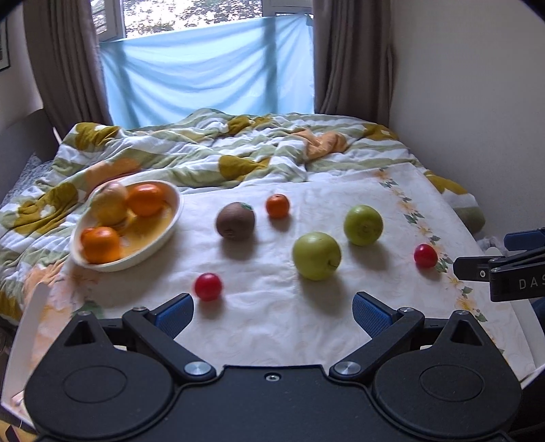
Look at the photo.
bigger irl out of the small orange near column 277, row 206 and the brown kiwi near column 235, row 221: the brown kiwi
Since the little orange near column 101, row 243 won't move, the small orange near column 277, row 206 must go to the left in the image to meet it.
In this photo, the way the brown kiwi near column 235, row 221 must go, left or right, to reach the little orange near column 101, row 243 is left.
